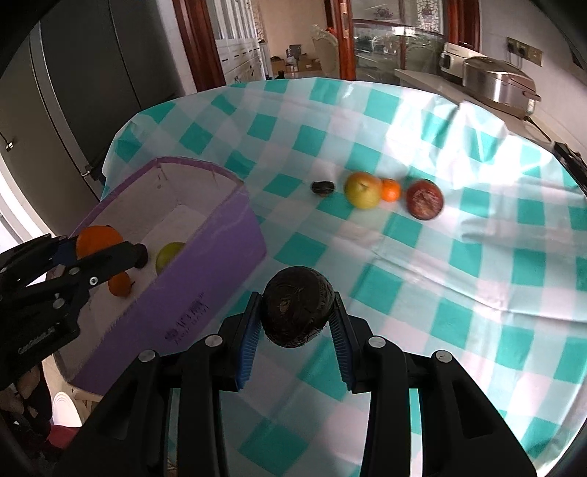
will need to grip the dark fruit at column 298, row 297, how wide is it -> ~35 mm
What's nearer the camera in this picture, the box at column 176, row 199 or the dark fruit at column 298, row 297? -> the dark fruit
